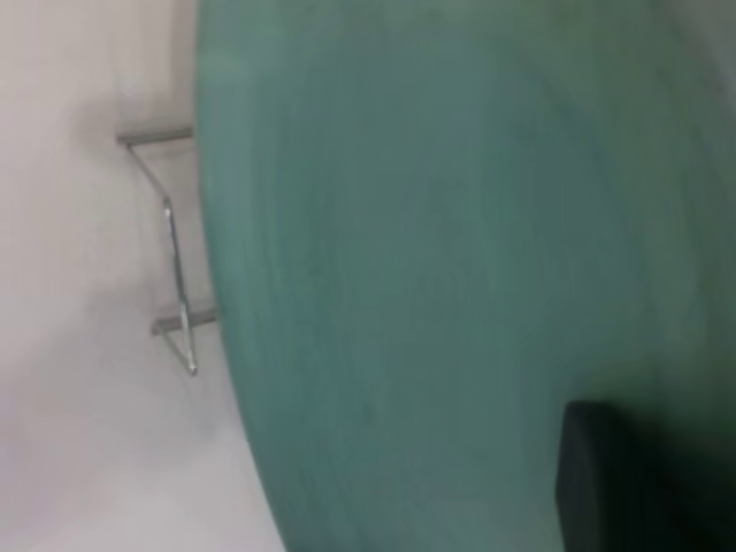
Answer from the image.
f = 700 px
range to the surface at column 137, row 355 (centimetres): 33.4
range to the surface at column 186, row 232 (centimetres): 33.2
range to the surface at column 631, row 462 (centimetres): 10.2
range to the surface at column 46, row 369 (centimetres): 32.0
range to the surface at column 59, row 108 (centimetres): 30.0
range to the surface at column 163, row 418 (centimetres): 34.5
